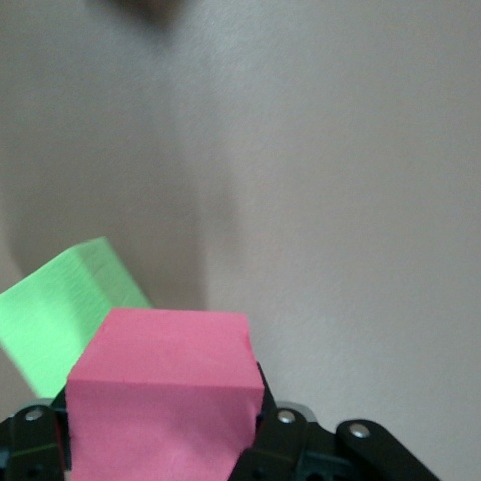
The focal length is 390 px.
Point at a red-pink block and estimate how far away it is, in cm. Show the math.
Pixel: (164, 391)
Edges: (66, 394), (262, 394)
Span in the image = 262 - 66 = 196 px
Real span ≈ 5.8 cm
Depth = focal length · real span / span in the image = 390 · 5.8 / 196 = 11.5 cm
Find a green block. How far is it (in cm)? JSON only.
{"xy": [46, 318], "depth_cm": 18.7}
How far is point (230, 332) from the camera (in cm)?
15.3
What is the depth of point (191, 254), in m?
0.242
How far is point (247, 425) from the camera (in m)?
0.115
